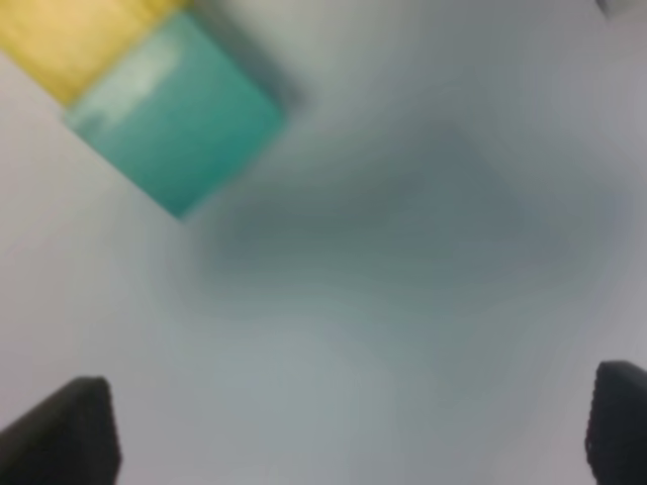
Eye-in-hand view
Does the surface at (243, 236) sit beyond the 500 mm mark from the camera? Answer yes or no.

No

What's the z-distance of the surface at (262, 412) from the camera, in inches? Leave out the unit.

9.7

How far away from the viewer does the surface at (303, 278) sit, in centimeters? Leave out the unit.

22.7

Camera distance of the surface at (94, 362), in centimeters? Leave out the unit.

22.7

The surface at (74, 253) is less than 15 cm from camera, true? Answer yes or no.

No

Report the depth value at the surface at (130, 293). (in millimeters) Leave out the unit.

219

